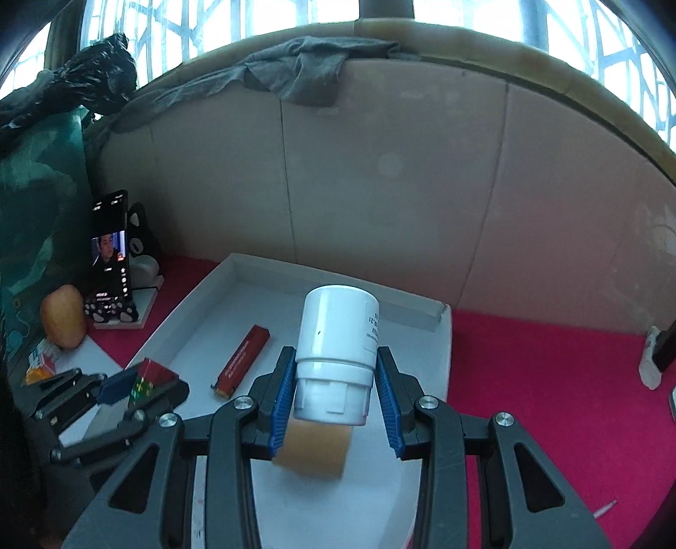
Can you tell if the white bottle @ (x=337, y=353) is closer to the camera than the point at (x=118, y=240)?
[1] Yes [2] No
1

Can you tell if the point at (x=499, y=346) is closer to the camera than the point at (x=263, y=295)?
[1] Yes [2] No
1

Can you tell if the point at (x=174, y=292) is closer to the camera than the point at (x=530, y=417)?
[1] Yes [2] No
2

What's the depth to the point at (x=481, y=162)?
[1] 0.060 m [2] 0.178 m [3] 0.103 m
2

